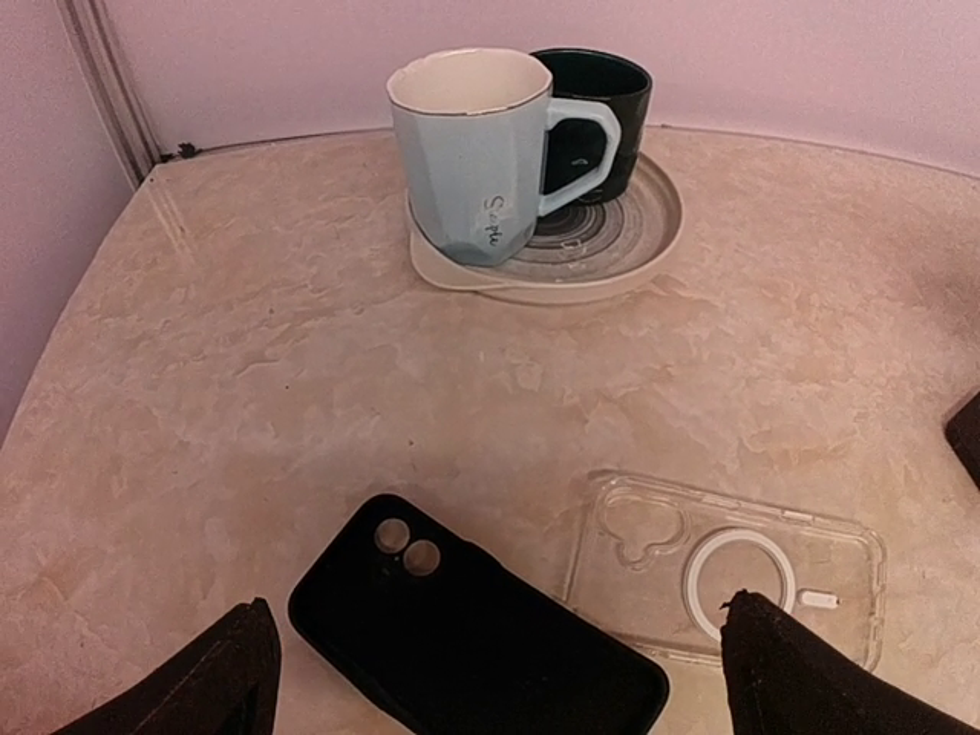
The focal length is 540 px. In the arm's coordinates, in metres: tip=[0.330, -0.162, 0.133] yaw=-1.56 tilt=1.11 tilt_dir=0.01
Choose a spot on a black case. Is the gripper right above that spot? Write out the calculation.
Black case: at (461, 650)
Where the gripper would land: (498, 681)
Offset right in the picture ≈ -0.015 m
Offset up in the picture ≈ 0.013 m
Picture right, in the arm's axes = (cos(yaw), sin(yaw)) = (cos(-1.56), sin(-1.56)) = (0.011, -1.000)
Picture up, in the arm's axes = (-sin(yaw), cos(yaw)) = (1.000, 0.011)
Move = offset right × picture right + offset up × picture up = -0.015 × (0.011, -1.000) + 0.013 × (1.000, 0.011) = (0.013, 0.015) m
New position = tip + move = (0.330, -0.162) + (0.013, 0.015) = (0.343, -0.147) m
Distance to move = √(0.013² + 0.015²) = 0.01985 m
Lined up (within 0.02 m)? 0.01985 < 0.02, so yes
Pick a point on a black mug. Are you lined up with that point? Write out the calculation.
Black mug: at (587, 75)
Where the gripper would land: (498, 681)
Offset right in the picture ≈ 0.070 m
Offset up in the picture ≈ 0.351 m
Picture right, in the arm's axes = (cos(yaw), sin(yaw)) = (cos(-1.56), sin(-1.56)) = (0.011, -1.000)
Picture up, in the arm's axes = (-sin(yaw), cos(yaw)) = (1.000, 0.011)
Move = offset right × picture right + offset up × picture up = 0.070 × (0.011, -1.000) + 0.351 × (1.000, 0.011) = (0.352, -0.066) m
New position = tip + move = (0.330, -0.162) + (0.352, -0.066) = (0.682, -0.228) m
Distance to move = √(0.352² + (-0.066)²) = 0.358 m
Lined up (within 0.02 m)? 0.358 ≥ 0.02, so no
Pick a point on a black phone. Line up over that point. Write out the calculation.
Black phone: at (960, 427)
Where the gripper would land: (498, 681)
Offset right in the picture ≈ 0.289 m
Offset up in the picture ≈ 0.099 m
Picture right, in the arm's axes = (cos(yaw), sin(yaw)) = (cos(-1.56), sin(-1.56)) = (0.011, -1.000)
Picture up, in the arm's axes = (-sin(yaw), cos(yaw)) = (1.000, 0.011)
Move = offset right × picture right + offset up × picture up = 0.289 × (0.011, -1.000) + 0.099 × (1.000, 0.011) = (0.102, -0.288) m
New position = tip + move = (0.330, -0.162) + (0.102, -0.288) = (0.432, -0.450) m
Distance to move = √(0.102² + (-0.288)²) = 0.306 m
Lined up already (within 0.02 m)? 0.306 ≥ 0.02, so no
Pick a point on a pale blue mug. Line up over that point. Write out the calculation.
Pale blue mug: at (495, 133)
Where the gripper would land: (498, 681)
Offset right in the picture ≈ 0.003 m
Offset up in the picture ≈ 0.209 m
Picture right, in the arm's axes = (cos(yaw), sin(yaw)) = (cos(-1.56), sin(-1.56)) = (0.011, -1.000)
Picture up, in the arm's axes = (-sin(yaw), cos(yaw)) = (1.000, 0.011)
Move = offset right × picture right + offset up × picture up = 0.003 × (0.011, -1.000) + 0.209 × (1.000, 0.011) = (0.209, -0.001) m
New position = tip + move = (0.330, -0.162) + (0.209, -0.001) = (0.539, -0.163) m
Distance to move = √(0.209² + (-0.001)²) = 0.209 m
Lined up already (within 0.02 m)? 0.209 ≥ 0.02, so no
